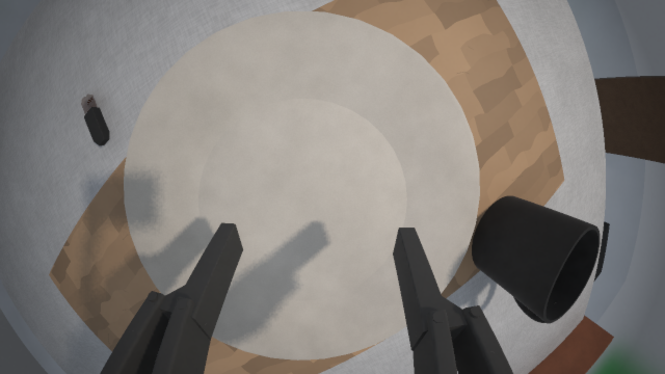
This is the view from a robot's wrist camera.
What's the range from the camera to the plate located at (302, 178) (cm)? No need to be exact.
Roughly 17 centimetres.

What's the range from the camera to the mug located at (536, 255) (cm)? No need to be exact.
Roughly 13 centimetres.

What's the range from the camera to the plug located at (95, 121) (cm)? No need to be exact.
Roughly 13 centimetres.

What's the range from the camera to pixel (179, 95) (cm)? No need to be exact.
Roughly 13 centimetres.

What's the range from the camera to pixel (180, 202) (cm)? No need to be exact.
Roughly 15 centimetres.

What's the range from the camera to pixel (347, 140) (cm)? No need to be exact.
Roughly 17 centimetres.

